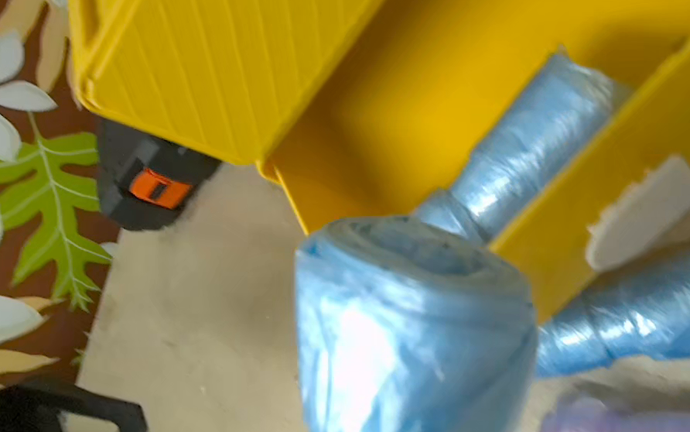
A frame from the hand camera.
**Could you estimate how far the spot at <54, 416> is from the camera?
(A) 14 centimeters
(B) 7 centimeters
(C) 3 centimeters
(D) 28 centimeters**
D

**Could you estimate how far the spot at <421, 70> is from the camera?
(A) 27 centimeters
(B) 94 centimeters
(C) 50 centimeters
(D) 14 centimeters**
A

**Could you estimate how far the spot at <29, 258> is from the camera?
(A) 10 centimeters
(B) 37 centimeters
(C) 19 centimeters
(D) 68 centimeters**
D

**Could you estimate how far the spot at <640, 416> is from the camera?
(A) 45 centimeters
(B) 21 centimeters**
B

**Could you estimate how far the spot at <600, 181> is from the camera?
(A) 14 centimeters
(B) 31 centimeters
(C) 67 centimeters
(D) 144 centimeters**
A

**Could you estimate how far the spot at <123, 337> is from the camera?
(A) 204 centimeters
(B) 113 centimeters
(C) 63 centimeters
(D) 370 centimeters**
C

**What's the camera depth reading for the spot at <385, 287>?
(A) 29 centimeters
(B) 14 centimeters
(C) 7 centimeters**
C

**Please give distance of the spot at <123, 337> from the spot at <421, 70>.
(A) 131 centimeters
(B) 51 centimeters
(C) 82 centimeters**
B

